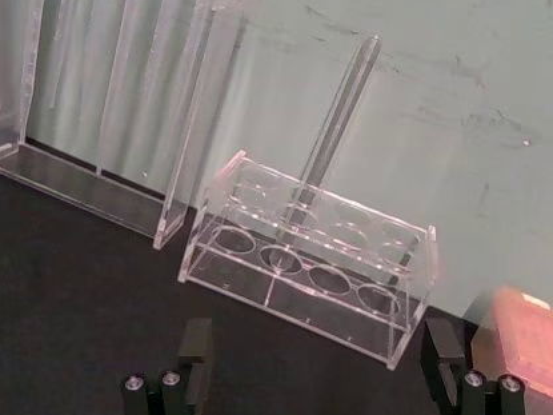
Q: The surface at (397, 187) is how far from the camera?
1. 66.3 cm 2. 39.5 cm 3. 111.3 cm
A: 2.
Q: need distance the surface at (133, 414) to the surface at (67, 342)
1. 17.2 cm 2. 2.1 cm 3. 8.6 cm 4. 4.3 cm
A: 1.
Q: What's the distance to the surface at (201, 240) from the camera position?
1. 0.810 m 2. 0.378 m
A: 2.
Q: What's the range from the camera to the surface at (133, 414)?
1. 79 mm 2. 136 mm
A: 2.
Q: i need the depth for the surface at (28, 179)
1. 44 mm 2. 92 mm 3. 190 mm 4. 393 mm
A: 4.
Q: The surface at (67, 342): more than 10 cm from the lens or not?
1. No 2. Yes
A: 2.
